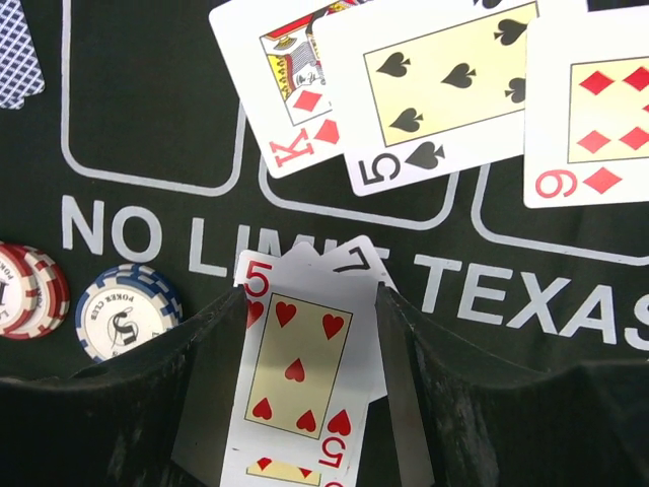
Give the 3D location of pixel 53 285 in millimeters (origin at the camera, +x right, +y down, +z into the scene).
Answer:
(-110, 16, 159)

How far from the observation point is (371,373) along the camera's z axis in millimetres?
159

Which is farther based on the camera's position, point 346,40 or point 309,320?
point 309,320

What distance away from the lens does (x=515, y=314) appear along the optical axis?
149 mm

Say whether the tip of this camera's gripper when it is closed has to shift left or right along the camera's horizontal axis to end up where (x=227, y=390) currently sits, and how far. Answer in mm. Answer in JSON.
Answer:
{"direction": "left", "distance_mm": 24}

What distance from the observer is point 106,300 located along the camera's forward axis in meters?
0.150

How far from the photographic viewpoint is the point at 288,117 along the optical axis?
14.3cm

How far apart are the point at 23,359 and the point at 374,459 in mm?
159

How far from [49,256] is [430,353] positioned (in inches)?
6.24

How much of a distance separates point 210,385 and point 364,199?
8.1cm

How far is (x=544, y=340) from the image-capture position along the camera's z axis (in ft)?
0.490

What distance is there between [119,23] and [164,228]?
7.6cm

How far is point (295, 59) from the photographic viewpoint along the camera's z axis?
13.9 cm

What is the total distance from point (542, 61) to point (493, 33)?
19 millimetres

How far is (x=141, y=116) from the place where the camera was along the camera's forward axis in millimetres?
148

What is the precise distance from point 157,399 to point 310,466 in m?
0.121

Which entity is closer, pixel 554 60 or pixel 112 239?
pixel 554 60

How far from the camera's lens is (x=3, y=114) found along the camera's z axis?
0.153m

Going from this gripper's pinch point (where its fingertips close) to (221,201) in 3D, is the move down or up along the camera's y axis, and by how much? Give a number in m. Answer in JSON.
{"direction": "up", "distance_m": 0.036}

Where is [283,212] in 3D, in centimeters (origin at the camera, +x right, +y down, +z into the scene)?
(-1.6, -1.2, 15.0)

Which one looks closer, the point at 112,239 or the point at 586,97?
the point at 586,97

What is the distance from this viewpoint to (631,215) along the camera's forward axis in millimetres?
138

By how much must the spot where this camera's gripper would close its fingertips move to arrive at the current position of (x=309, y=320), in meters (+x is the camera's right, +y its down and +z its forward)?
(-0.001, 0.010, 0.008)

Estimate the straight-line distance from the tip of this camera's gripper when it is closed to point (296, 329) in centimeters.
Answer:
1.7

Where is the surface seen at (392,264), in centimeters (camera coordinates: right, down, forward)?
(2.5, 0.7, 14.9)
